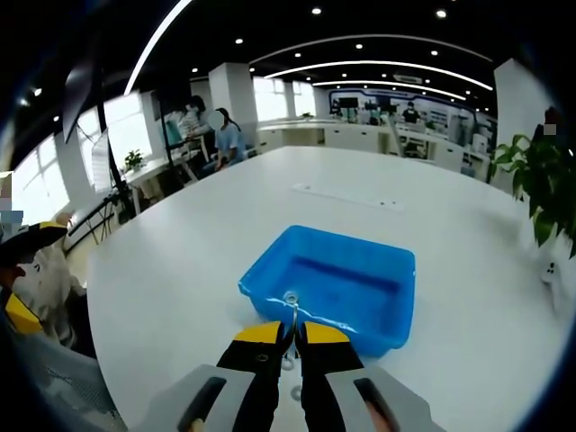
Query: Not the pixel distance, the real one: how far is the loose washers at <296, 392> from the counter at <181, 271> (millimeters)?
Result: 255 millimeters
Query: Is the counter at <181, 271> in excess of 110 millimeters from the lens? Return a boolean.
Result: True
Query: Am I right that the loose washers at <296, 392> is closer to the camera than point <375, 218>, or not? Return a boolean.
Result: True
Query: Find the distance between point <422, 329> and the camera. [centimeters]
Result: 15.7 centimeters
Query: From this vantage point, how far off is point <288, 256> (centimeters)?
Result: 26.1 centimeters
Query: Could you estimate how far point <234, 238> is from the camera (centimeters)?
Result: 34.1 centimeters
